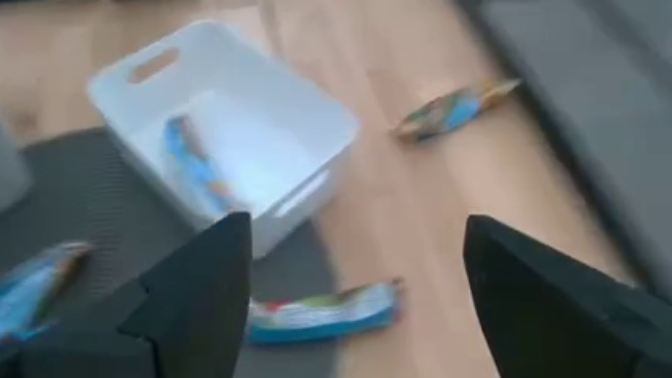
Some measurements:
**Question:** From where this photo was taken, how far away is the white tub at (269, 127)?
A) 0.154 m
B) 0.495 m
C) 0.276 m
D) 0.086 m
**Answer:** B)

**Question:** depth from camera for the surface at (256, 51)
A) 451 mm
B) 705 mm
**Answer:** A)

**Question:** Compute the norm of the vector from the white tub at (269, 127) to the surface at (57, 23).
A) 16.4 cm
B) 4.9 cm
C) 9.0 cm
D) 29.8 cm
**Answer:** D)

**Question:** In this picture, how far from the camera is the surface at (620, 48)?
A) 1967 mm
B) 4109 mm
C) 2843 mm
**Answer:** A)

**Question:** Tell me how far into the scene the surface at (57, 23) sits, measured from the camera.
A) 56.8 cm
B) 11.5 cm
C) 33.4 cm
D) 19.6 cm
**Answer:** A)

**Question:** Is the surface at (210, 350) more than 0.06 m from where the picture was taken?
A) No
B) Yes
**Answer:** B)

